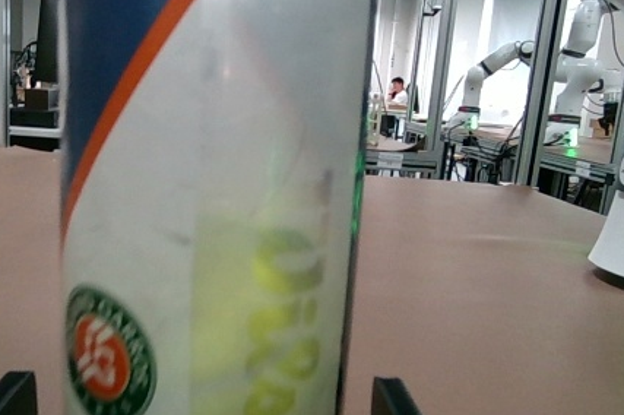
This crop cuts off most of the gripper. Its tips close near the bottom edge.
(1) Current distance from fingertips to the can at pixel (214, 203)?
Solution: 3.3 in.
